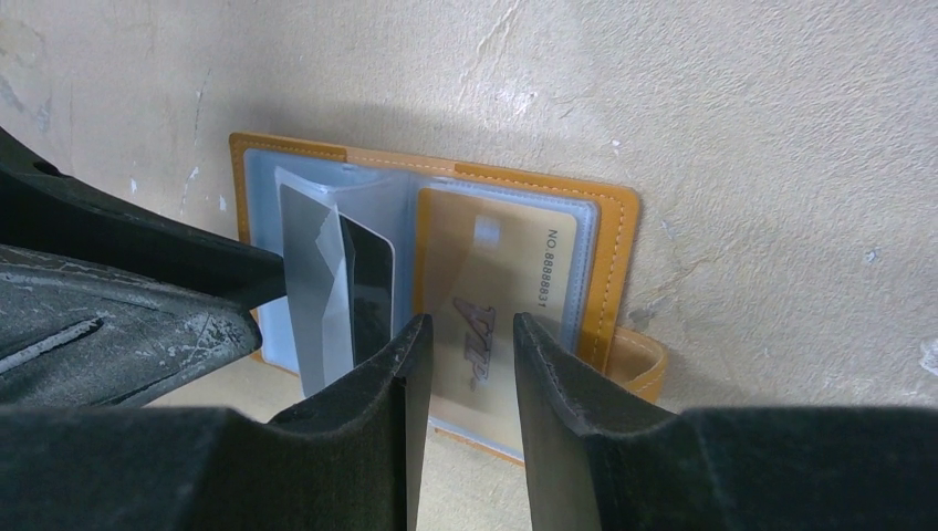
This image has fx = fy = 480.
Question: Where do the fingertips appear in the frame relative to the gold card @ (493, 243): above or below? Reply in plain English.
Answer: In the frame, the fingertips are below the gold card @ (493, 243).

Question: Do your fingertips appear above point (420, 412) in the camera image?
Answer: Yes.

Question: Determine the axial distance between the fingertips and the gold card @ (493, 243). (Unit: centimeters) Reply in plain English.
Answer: The fingertips would draw even with the gold card @ (493, 243) after a forward move of 2.5 centimeters.

